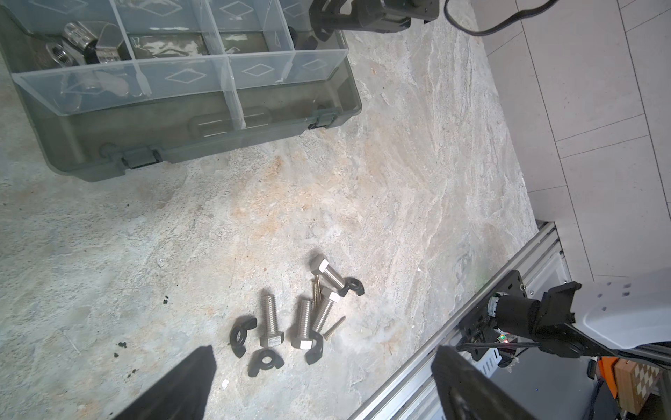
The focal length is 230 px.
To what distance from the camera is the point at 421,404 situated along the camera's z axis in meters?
0.360

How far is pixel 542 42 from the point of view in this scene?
495 mm

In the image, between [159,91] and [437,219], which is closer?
[159,91]

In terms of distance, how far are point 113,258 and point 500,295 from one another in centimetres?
58.4

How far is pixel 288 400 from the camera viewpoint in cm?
27.7

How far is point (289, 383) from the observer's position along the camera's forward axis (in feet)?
0.918

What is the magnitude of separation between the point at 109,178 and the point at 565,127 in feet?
2.623

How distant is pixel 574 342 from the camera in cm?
34.1

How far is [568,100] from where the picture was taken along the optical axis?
495 mm

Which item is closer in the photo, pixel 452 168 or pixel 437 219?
pixel 437 219

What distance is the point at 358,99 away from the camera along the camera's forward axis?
0.299 meters

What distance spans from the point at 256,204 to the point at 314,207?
7.5cm

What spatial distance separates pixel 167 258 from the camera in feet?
0.776

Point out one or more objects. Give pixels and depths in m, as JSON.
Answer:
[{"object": "marbled floor", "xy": [399, 182], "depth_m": 0.381}]

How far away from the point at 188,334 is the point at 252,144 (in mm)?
201

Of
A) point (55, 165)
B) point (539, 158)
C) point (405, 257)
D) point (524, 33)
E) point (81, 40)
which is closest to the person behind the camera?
point (55, 165)

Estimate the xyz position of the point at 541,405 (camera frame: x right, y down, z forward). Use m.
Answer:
(0.463, 0.357, 0.494)

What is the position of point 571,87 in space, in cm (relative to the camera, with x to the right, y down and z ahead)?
(51.3, -26.5, 48.5)
